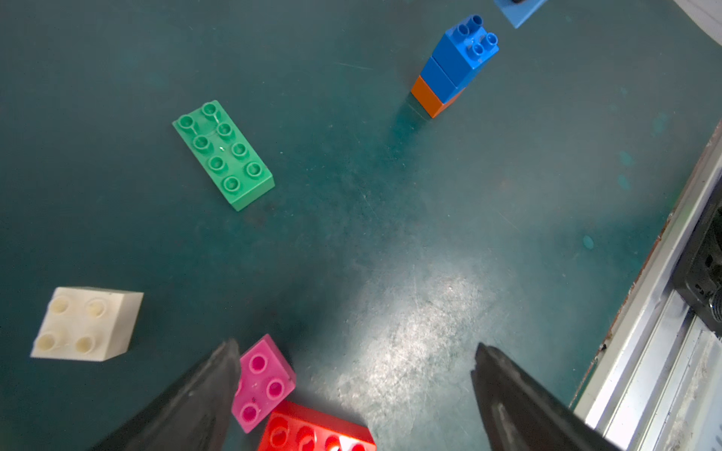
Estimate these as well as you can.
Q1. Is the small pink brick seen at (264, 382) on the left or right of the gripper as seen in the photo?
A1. left

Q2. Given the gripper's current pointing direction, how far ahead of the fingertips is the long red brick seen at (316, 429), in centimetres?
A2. 1.3 centimetres

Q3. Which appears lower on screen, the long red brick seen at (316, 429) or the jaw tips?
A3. the long red brick seen at (316, 429)

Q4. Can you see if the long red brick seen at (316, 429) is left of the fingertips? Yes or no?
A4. yes

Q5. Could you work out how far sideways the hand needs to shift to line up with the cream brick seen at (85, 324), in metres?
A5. left by 0.139 metres

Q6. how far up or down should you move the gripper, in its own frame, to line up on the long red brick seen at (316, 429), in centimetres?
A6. down by 7.1 centimetres

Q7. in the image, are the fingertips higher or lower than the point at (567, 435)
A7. higher

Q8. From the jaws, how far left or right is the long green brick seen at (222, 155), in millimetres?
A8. left by 86 millimetres

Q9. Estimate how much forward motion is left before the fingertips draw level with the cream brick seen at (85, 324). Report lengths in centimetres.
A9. 2.9 centimetres

